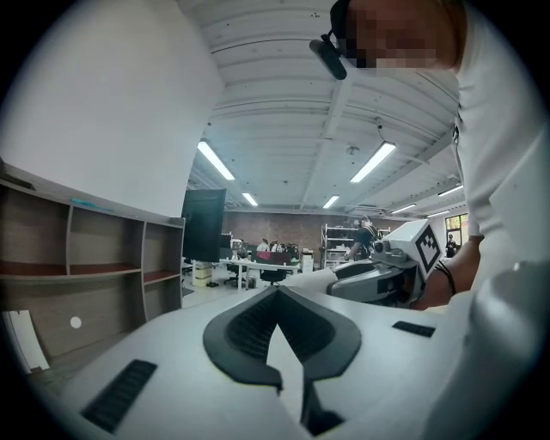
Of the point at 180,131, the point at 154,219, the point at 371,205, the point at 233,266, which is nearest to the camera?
the point at 154,219

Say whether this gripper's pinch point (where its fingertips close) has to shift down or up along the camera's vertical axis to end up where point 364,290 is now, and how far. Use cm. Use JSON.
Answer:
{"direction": "down", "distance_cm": 3.5}

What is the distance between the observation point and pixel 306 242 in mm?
4658

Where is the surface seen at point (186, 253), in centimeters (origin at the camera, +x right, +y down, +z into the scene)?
(-86.9, 31.4, 113.9)

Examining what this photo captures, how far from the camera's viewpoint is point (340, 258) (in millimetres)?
4560

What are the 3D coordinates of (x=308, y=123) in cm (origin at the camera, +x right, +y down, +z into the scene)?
(52.3, -150.5, 166.2)

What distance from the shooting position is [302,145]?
2.155 meters

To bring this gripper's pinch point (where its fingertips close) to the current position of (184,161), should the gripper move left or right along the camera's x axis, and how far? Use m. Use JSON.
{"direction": "left", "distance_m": 0.652}

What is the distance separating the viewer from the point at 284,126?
1772 mm

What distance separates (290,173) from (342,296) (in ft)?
10.699

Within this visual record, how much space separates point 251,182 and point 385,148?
3.245m

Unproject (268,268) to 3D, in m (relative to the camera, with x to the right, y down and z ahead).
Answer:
(-0.107, 0.959, 2.563)

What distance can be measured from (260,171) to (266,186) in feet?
2.777

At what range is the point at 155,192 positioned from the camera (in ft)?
1.903

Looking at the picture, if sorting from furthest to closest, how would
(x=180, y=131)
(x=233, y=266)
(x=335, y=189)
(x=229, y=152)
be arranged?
(x=335, y=189)
(x=233, y=266)
(x=229, y=152)
(x=180, y=131)

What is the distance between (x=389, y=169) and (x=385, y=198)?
178.0 centimetres

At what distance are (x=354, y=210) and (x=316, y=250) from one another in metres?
2.232

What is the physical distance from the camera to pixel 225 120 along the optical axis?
5.412ft

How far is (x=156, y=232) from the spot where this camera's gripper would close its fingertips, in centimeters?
83.1

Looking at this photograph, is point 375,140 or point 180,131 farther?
point 375,140

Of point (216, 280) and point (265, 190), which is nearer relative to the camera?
point (216, 280)

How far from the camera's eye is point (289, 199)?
4.444 m

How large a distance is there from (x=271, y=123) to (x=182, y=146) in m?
1.529

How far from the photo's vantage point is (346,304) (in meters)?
0.062

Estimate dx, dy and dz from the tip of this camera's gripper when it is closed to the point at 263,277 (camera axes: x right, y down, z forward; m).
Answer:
(-0.240, 1.191, 2.661)

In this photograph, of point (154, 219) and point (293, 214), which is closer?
point (154, 219)

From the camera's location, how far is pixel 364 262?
20.3 cm
